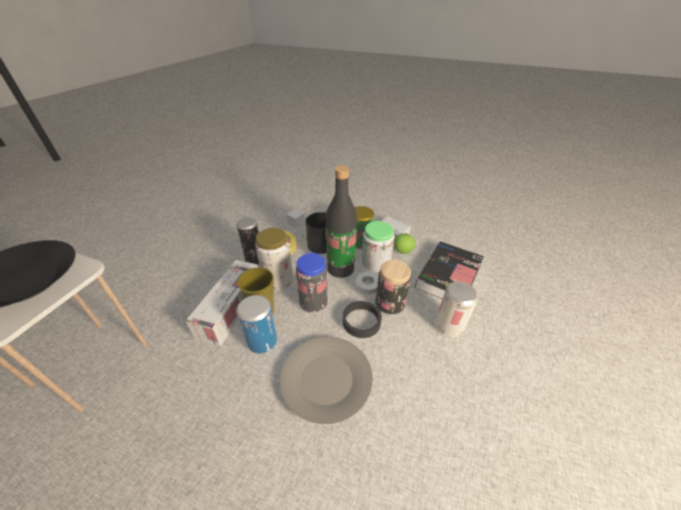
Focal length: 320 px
Need to know if the plate at (326,379) is further from the camera than the jar at (377,244). No.
Along the viewing direction, how far away is pixel (532,469)? 53.8 cm.
How much distance lies between the can at (258,323) and pixel (204,486), point to point? 26.8 cm.
Please report the distance between the lens and pixel (7,285). 52.1 cm.
Would you say pixel (474,276) or pixel (246,319) is farther from the camera? Pixel (474,276).
what is distance between the jar at (377,244) and pixel (15,260) 70.9 cm.
Which one is closer up, pixel (377,333) or pixel (204,486)? Pixel (204,486).
What distance is the can at (258,323) from the camera at? 62.6 cm.
